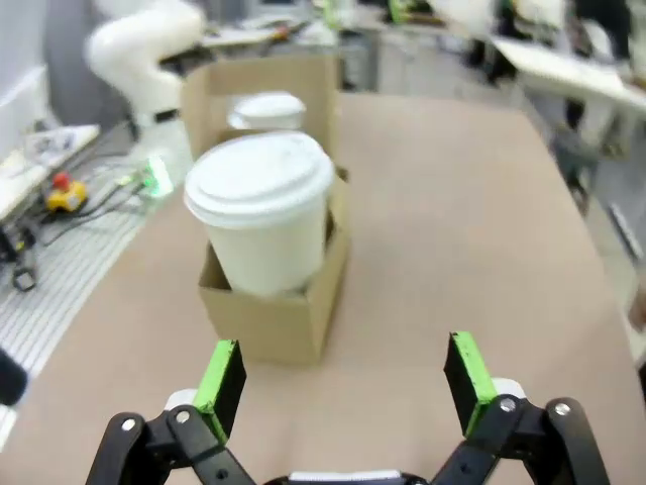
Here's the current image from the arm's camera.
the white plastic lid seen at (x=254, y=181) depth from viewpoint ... 0.19 m.
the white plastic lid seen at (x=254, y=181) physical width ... 0.09 m.
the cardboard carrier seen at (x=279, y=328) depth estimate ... 0.26 m.
